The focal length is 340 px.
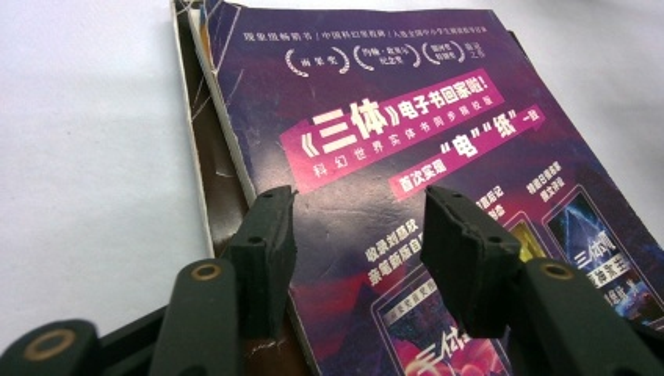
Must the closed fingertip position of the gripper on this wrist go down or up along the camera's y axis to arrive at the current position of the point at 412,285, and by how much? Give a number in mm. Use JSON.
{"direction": "down", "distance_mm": 28}

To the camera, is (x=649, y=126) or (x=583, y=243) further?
(x=649, y=126)

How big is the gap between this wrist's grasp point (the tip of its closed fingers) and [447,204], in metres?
0.03

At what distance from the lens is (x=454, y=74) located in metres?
0.17

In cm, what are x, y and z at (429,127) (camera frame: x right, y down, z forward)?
(4.5, -2.8, 15.5)

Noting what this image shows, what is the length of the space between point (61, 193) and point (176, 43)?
7.6cm

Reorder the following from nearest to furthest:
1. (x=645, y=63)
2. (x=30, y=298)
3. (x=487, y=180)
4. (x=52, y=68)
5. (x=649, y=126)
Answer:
(x=30, y=298) → (x=52, y=68) → (x=487, y=180) → (x=649, y=126) → (x=645, y=63)

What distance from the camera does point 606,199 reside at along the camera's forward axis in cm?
17.5

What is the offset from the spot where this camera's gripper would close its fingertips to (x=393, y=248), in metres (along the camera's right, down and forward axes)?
(0.013, 0.015, 0.013)

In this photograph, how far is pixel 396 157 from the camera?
142 millimetres

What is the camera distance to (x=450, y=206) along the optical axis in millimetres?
87

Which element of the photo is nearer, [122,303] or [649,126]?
[122,303]

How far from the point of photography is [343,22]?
6.26 inches

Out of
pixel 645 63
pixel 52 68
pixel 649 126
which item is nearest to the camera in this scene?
pixel 52 68

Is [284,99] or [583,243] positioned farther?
[583,243]

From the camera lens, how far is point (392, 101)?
153 millimetres

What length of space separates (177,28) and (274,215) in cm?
10.1

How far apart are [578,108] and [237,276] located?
0.26m

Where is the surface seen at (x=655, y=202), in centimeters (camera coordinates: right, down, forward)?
(20.3, 0.9, 21.1)

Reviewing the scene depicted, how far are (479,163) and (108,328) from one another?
15.5cm

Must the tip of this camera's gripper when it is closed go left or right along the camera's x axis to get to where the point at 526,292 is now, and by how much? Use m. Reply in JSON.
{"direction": "right", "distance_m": 0.027}

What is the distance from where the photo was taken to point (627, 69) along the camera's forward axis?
0.27 metres

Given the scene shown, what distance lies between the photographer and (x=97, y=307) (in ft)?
0.32

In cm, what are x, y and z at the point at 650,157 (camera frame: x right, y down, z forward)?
(21.9, -2.1, 23.2)

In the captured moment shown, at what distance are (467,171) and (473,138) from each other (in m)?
0.02

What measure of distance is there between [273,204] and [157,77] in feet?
0.28

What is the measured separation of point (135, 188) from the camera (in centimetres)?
11.6
